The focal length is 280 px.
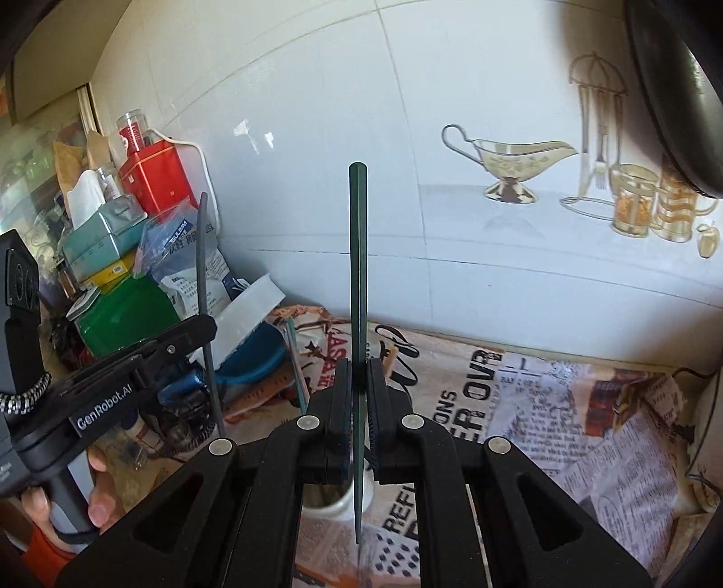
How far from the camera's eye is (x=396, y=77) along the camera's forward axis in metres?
0.201

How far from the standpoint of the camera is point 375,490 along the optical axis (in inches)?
11.05

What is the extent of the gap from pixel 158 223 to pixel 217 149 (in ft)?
0.499

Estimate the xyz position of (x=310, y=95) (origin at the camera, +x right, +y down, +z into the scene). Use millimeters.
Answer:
(-49, -226, 248)

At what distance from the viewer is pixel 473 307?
339 mm

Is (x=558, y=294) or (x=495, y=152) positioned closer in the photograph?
(x=495, y=152)

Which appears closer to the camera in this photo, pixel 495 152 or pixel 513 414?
pixel 495 152

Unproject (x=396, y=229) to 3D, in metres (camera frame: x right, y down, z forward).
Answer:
(0.051, -0.082, 0.323)

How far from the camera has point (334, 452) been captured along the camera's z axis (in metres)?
0.069

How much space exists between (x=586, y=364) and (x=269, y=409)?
0.477 meters

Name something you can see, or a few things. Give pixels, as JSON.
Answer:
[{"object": "dark green chopstick", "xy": [358, 272]}]

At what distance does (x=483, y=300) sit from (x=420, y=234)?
11.6 cm

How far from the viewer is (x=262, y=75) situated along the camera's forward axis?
0.807ft

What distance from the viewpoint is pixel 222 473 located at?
5.4 centimetres

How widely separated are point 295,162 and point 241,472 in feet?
1.121

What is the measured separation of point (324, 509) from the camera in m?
0.199

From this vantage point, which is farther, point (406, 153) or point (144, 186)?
point (144, 186)

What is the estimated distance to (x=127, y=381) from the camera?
0.084 metres
